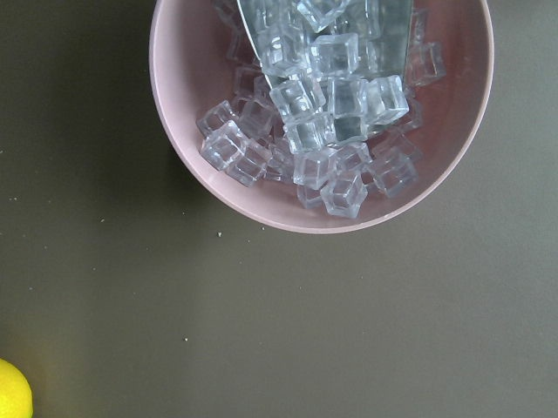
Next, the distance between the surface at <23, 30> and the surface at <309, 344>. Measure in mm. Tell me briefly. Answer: The real-world distance between the surface at <23, 30> and the surface at <309, 344> is approximately 357 millimeters.
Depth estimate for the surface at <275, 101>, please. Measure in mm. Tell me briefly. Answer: The range from the camera to the surface at <275, 101> is 250 millimeters.
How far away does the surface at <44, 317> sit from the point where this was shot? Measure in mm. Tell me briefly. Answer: The surface at <44, 317> is at a depth of 356 millimeters.
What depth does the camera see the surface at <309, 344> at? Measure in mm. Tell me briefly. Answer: The surface at <309, 344> appears at a camera distance of 366 millimeters.
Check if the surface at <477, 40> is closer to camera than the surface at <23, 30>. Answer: Yep
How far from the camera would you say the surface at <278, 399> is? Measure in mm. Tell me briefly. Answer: In camera coordinates, the surface at <278, 399> has a depth of 373 millimeters.
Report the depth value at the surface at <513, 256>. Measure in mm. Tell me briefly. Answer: The surface at <513, 256> is at a depth of 359 millimeters.
